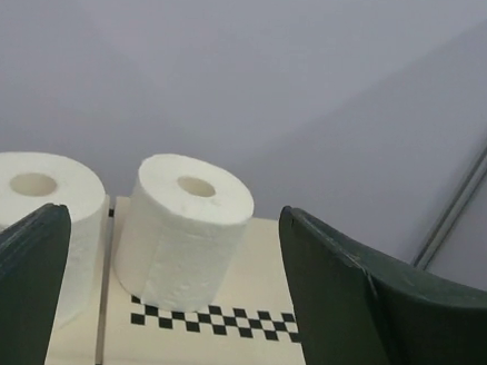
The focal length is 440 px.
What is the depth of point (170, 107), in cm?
66.9
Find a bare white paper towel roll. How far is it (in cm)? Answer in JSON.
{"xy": [188, 216], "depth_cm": 34.3}
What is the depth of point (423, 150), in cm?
84.4
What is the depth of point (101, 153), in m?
0.677
